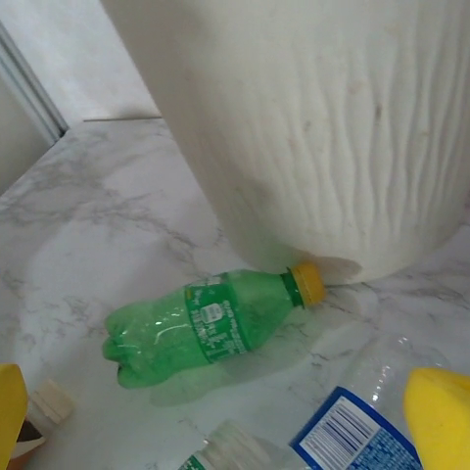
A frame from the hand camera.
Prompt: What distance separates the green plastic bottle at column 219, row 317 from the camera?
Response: 253 millimetres

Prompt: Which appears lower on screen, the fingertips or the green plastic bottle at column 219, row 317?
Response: the fingertips

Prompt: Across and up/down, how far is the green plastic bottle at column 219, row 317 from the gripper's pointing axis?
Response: 3 millimetres right; 81 millimetres down

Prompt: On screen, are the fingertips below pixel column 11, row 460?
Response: no

